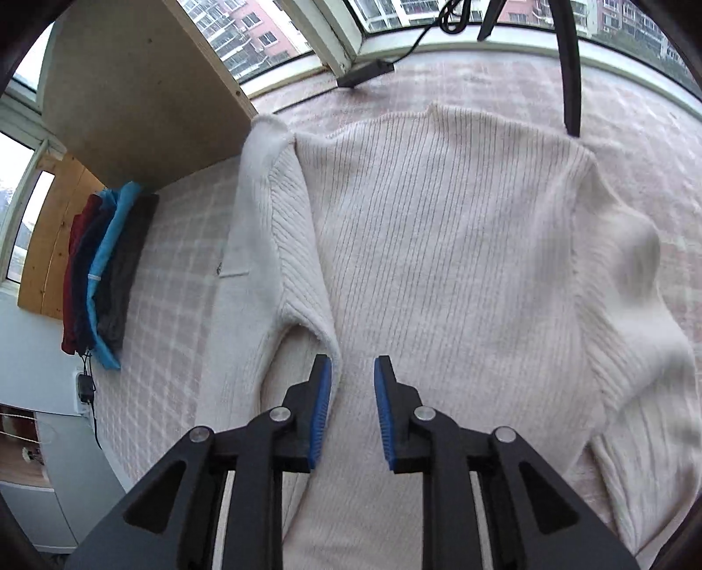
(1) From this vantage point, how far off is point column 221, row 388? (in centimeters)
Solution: 19.2 cm
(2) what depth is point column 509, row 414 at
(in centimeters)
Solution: 12.2 cm
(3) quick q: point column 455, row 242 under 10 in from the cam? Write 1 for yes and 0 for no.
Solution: 1
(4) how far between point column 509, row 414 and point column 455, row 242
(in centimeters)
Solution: 10.8 cm
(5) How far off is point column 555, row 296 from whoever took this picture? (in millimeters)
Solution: 125 mm
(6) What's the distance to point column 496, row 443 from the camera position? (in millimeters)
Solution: 62 mm
